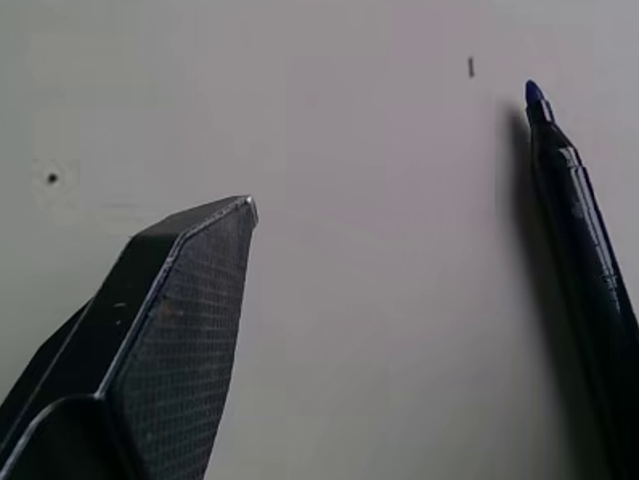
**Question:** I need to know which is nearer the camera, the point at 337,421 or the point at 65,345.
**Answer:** point at 65,345

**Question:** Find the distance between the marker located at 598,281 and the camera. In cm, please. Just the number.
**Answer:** 10.8

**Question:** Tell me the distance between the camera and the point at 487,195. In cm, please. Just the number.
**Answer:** 12.5

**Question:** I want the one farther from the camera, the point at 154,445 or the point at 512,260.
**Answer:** point at 512,260

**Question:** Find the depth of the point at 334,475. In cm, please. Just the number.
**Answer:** 10.0

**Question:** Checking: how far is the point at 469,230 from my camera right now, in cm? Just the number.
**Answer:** 12.2

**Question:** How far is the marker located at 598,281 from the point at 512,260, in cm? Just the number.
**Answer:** 1.6

